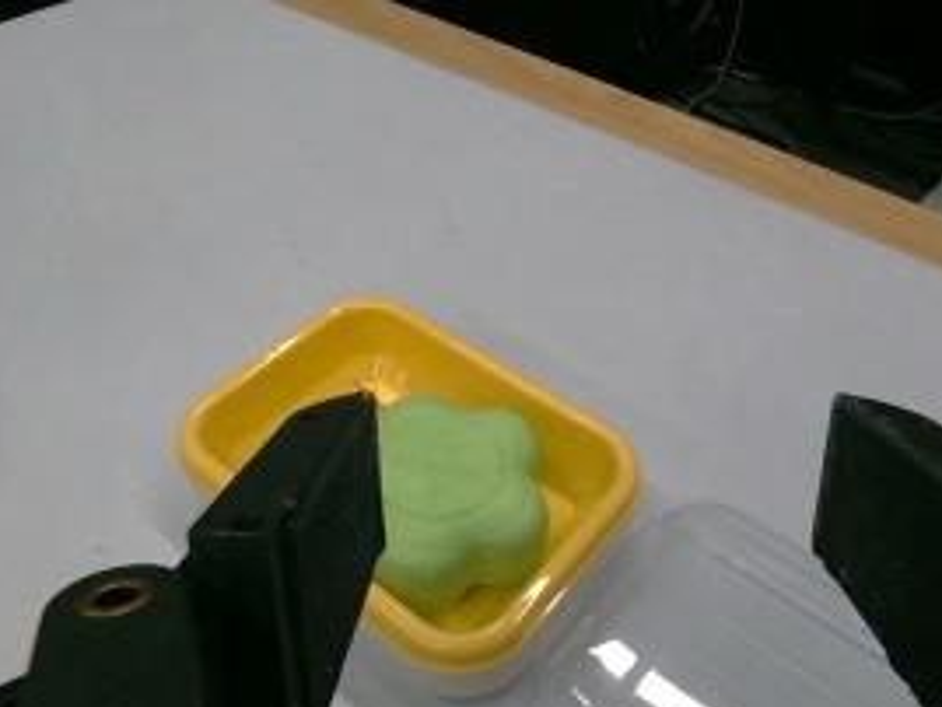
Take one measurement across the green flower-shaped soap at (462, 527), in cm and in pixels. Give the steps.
Real size: about 5.6 cm
Edge pixels: (461, 600), (465, 408)
Size in pixels = sqrt((465 - 461)^2 + (600 - 408)^2) = 192 px
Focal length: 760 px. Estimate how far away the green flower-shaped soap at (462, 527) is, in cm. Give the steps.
Depth = focal length * real size / size in pixels = 760 * 5.6 / 192 = 22.2 cm
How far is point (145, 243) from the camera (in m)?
0.347
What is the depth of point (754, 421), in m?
0.290
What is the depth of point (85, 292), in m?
0.325
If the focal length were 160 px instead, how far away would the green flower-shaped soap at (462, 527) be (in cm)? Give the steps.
Depth = focal length * real size / size in pixels = 160 * 5.6 / 192 = 4.7 cm
